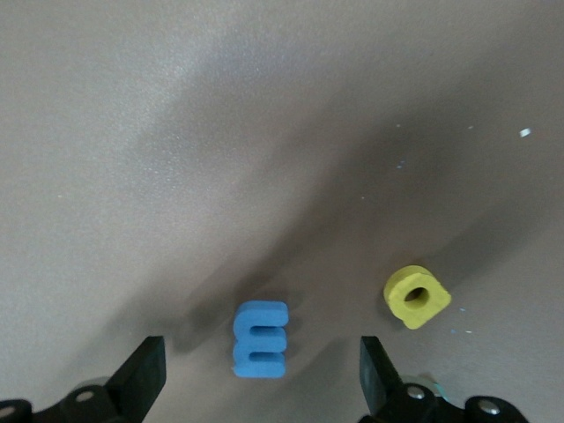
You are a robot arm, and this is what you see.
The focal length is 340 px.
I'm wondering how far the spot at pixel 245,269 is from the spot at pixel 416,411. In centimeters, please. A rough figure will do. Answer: 8 centimeters
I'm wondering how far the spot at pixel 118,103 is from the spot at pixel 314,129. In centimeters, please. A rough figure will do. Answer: 8 centimeters
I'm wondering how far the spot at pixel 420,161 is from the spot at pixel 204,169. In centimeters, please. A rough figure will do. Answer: 9 centimeters
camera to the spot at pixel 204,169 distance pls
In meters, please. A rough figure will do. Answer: 0.14 meters
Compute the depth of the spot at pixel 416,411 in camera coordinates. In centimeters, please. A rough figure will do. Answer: 10 centimeters
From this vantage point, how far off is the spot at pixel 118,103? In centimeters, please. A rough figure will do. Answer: 13 centimeters
